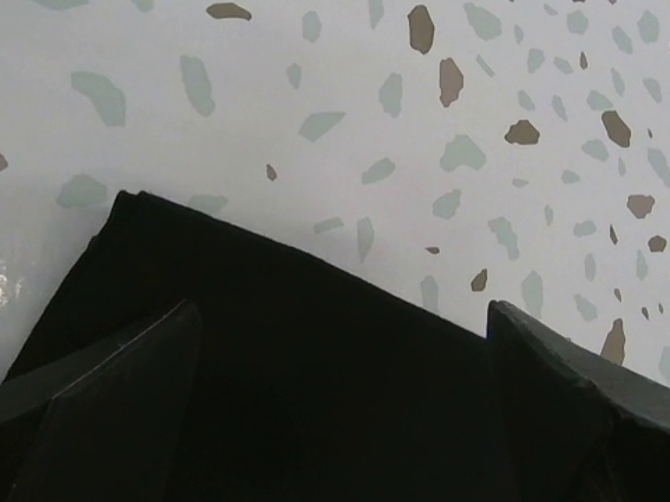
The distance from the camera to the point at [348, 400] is 17.6cm.
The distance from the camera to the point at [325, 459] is 17.1cm.
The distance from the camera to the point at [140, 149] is 15.7cm.
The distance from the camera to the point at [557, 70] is 23.4cm.
